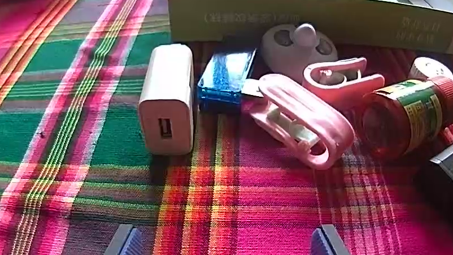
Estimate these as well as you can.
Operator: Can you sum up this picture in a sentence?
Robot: Several small items, including a white block with a port, a shiny blue item, pink clip-like objects and a red bottle, sit on a colorful cloth in front of a long box.
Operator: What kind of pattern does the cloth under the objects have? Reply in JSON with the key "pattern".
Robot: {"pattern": "plaid"}
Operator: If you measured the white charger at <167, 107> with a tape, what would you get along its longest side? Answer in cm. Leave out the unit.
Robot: 5.0
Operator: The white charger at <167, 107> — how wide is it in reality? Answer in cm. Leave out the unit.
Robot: 2.1
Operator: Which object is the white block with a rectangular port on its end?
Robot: A USB charger
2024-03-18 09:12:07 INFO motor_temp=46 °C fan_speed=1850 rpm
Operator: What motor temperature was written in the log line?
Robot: 46 °C
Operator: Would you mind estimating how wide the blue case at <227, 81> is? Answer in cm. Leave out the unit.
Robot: 2.1
